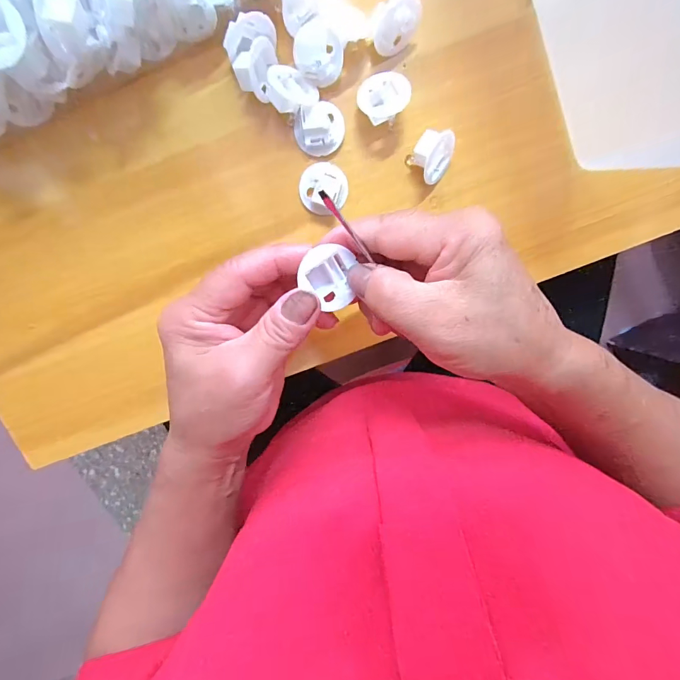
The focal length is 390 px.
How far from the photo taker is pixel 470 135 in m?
0.270

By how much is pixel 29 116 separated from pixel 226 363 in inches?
8.61

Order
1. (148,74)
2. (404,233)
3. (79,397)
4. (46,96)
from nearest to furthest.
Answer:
(404,233) < (46,96) < (148,74) < (79,397)

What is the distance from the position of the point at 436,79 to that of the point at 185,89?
0.168 metres

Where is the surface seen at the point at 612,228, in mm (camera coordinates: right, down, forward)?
(198, -81, 283)

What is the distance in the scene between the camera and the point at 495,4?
0.250 metres

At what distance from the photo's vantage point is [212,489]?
230mm

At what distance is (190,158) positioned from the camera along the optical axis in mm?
274

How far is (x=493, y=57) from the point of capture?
0.258 meters

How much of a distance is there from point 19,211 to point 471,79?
12.96 inches

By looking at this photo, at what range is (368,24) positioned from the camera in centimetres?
24.4

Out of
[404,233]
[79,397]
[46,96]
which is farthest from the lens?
[79,397]

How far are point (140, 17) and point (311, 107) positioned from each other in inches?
4.19

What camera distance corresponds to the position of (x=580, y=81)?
279 mm

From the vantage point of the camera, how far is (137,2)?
21.7cm

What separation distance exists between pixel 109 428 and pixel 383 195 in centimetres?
27.5

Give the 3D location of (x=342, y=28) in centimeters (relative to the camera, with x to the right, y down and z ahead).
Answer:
(0.1, -19.4, 24.3)

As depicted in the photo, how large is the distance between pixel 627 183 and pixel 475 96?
124 mm

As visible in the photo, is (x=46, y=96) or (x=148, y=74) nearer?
(x=46, y=96)

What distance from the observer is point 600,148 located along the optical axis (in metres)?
0.283

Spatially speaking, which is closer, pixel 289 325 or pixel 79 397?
pixel 289 325

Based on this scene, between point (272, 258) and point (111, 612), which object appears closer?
point (272, 258)

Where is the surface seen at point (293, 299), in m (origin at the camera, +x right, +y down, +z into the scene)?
(-0.022, -0.019, 0.182)
